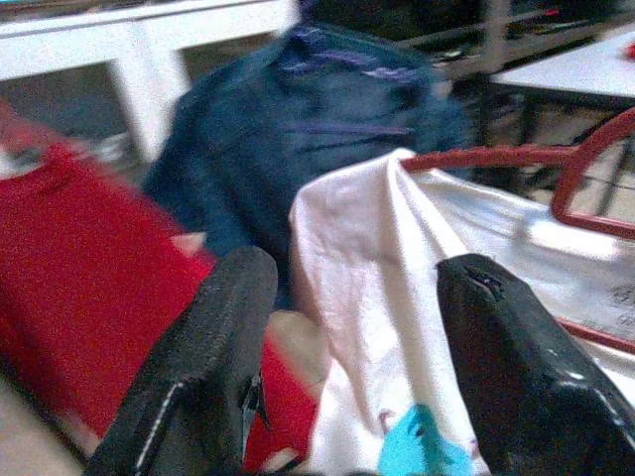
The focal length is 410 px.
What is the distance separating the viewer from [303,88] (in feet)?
1.435

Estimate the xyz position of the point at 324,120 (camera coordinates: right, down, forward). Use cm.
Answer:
(0.8, -13.3, 45.2)

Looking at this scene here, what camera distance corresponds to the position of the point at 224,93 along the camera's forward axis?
41.0 cm

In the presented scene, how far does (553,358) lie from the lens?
0.061 m

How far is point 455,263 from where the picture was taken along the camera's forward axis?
89mm

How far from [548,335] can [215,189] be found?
17.54 inches

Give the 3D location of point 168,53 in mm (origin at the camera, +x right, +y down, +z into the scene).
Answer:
(-289, -360, 774)

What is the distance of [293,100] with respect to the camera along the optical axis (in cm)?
44.1

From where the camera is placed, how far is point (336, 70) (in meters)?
0.431

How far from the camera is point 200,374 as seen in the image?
6.0 centimetres

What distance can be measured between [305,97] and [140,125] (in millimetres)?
508

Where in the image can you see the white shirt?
[397,298]

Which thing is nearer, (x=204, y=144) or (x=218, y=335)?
(x=218, y=335)

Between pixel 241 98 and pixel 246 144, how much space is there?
0.152 feet

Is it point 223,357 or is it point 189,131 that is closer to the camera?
point 223,357

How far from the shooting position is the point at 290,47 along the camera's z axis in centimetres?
40.4

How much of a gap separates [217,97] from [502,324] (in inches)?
15.97

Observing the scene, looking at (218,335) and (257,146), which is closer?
(218,335)
